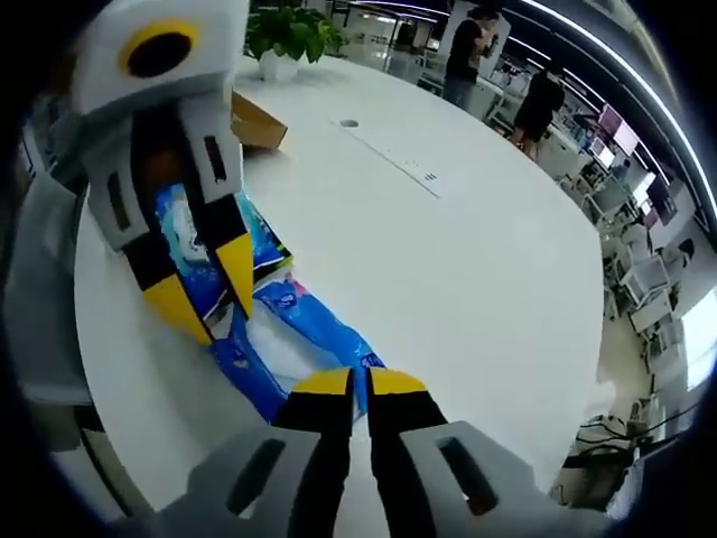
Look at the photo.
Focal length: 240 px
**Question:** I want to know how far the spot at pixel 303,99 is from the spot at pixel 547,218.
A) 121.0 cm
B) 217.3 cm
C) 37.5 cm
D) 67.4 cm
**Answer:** D)

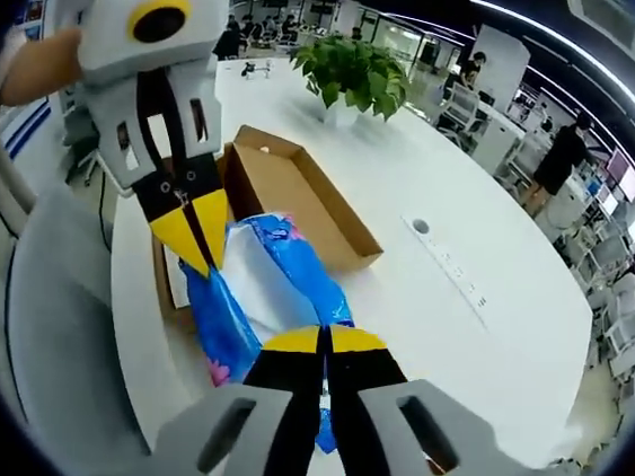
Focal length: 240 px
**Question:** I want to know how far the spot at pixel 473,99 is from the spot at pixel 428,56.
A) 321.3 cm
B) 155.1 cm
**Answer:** A)

